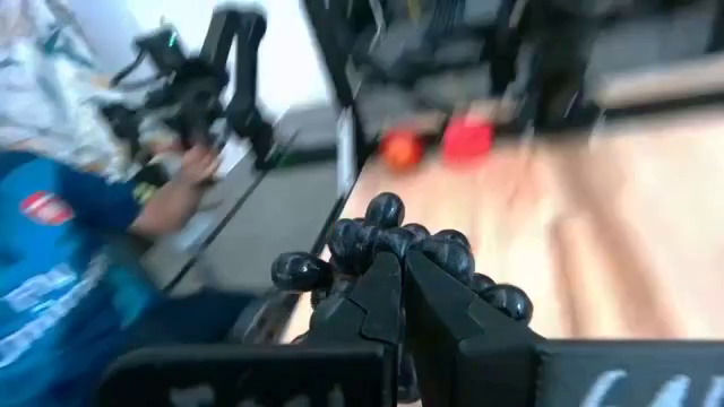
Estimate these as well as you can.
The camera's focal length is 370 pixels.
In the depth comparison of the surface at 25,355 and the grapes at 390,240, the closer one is the grapes at 390,240.
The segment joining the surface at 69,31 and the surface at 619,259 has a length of 2.58m.
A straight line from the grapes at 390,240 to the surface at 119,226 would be 0.86m long.
